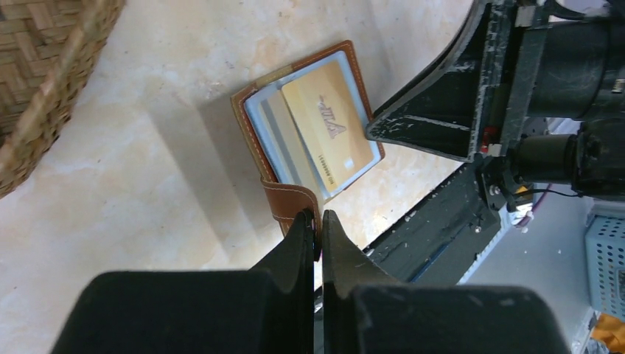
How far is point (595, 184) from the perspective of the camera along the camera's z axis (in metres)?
0.335

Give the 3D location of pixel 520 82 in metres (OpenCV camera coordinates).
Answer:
(0.113, -0.052, 0.175)

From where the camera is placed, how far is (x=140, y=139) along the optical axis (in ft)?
0.570

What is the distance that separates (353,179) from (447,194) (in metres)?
0.150

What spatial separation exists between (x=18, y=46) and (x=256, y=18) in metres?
0.123

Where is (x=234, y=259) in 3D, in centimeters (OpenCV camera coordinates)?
(-5.5, 5.5, 21.2)

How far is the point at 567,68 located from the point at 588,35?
2.0 centimetres

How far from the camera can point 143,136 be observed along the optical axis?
17.4cm

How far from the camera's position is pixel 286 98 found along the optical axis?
0.701 feet

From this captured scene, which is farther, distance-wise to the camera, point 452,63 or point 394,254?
point 394,254

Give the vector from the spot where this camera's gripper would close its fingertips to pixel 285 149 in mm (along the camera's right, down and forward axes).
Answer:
(-22, -38, 67)

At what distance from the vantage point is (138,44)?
6.69 inches

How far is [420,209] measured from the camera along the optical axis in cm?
32.4

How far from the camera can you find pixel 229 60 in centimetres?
19.9

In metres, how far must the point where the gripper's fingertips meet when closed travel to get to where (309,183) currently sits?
0.083

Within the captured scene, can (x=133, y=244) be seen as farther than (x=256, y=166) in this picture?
No

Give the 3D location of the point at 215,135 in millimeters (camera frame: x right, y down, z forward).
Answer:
(-64, -26, 198)

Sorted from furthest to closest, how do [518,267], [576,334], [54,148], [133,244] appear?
[576,334] > [518,267] > [133,244] > [54,148]

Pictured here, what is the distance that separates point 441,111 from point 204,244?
7.03 inches

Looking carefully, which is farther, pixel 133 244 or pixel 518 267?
pixel 518 267

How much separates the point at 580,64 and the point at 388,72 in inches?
5.56

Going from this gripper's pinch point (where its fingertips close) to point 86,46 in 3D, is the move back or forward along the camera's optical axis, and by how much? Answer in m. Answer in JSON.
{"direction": "back", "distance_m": 0.035}

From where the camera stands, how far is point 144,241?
17.9cm

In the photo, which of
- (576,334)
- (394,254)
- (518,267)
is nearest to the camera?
(394,254)

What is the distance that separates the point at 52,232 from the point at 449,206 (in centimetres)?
34.1

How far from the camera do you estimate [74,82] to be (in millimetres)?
121

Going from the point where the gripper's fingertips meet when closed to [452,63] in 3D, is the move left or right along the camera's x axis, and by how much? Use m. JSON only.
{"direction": "right", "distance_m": 0.080}
